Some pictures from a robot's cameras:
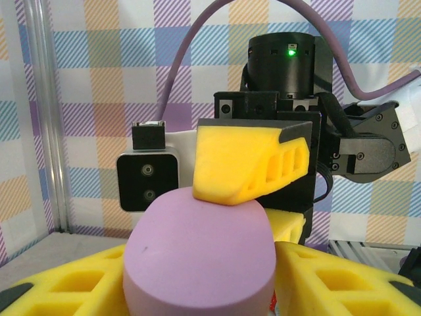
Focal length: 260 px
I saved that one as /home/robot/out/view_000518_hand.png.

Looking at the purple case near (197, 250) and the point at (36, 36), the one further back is the point at (36, 36).
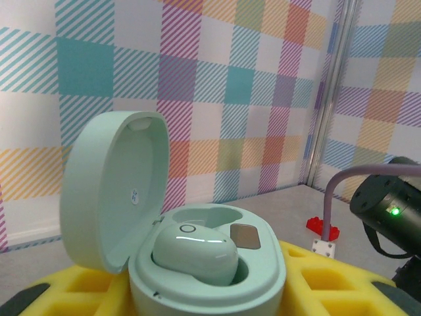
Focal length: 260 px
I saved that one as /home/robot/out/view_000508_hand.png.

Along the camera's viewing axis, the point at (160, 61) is 20 in out.
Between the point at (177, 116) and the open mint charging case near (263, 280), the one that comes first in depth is the open mint charging case near (263, 280).
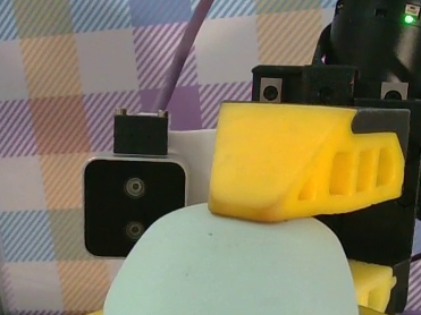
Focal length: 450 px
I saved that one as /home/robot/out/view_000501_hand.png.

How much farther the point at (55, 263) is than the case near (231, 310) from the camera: 26 in.
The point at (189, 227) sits 3 in from the camera.
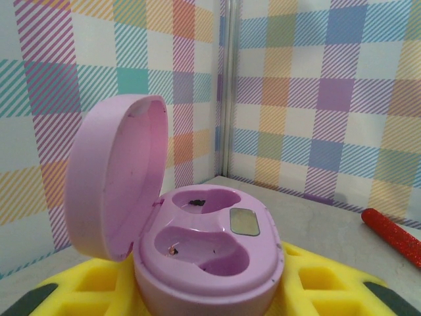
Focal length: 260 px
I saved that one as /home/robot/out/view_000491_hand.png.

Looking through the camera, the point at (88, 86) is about 20 in away.
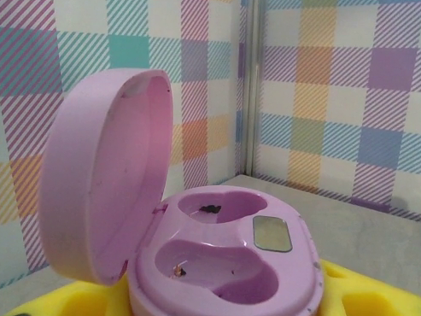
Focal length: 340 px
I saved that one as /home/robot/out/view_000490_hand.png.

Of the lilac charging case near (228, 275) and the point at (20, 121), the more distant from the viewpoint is the point at (20, 121).
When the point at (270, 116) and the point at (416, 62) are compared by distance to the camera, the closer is the point at (416, 62).
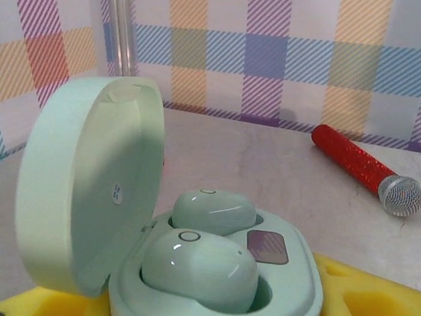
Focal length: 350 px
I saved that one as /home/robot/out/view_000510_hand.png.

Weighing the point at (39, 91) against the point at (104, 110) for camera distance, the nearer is the point at (104, 110).
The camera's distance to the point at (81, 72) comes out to 29 in.
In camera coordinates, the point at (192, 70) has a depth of 32 in.
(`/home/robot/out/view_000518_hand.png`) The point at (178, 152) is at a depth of 7 in.
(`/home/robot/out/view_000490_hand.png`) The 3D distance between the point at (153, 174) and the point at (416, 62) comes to 30 in.
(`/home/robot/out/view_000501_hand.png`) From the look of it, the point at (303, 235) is 3 in from the camera.
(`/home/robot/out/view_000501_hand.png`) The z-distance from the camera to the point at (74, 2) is 25 in.
